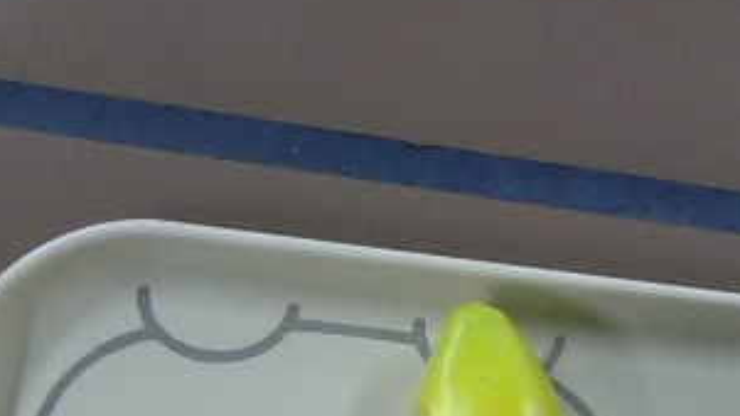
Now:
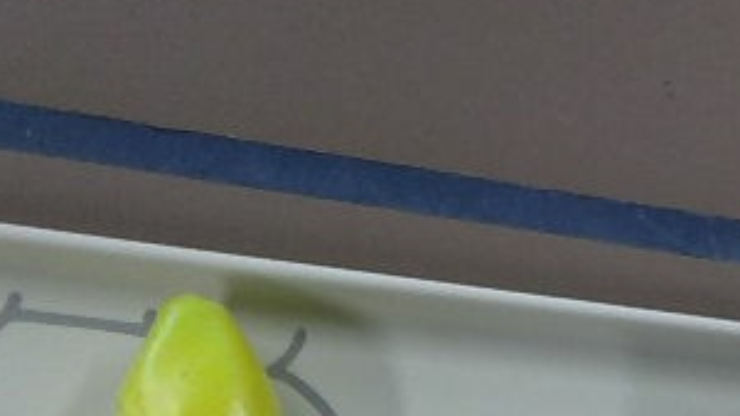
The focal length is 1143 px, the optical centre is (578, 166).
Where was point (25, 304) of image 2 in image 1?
[302, 314]
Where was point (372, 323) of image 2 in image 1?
[624, 328]
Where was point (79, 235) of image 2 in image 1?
[353, 247]
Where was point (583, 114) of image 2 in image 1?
out of view
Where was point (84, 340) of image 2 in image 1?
[358, 348]
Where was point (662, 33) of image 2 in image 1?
out of view
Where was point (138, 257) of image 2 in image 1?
[409, 267]
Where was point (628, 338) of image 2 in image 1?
out of view
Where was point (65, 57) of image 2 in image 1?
[323, 78]
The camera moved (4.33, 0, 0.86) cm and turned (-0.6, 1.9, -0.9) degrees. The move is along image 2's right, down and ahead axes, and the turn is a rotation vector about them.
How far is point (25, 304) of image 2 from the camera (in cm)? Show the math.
Same point in image 1: (302, 314)
Lens distortion: small
Corrected for the turn = (302, 314) rotated by (0.6, -1.9, 0.9) degrees = (260, 298)
Disparity in x = 260 − 25 = 235 px
Pixels from centre = 260 − 578 = -318 px
Depth = (focal length × move right − pixels from centre × move ahead) / disparity = (1143 × 4.33 − (-318) × 0.86) / 235 = (4949.19 − (-273.48)) / 235 = 5222.67 / 235 = 22.2 cm
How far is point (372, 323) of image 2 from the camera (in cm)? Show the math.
Same point in image 1: (624, 328)
Lens distortion: small
Corrected for the turn = (624, 328) rotated by (0.6, -1.9, 0.9) degrees = (584, 316)
Disparity in x = 584 − 372 = 212 px
Pixels from centre = 584 − 578 = 6 px
Depth = (focal length × move right − pixels from centre × move ahead) / disparity = (1143 × 4.33 − 6 × 0.86) / 212 = (4949.19 − 5.16) / 212 = 4944.03 / 212 = 23.3 cm
